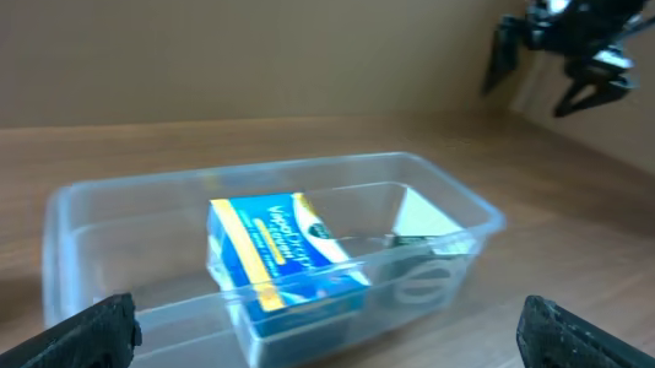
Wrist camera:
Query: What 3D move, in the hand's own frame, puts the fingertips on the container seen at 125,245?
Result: Left 15.3 cm / down 10.7 cm / forward 17.1 cm.
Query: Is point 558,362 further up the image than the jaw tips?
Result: No.
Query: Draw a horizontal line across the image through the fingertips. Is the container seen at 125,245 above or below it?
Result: Above.
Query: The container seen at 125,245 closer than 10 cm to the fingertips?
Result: No.
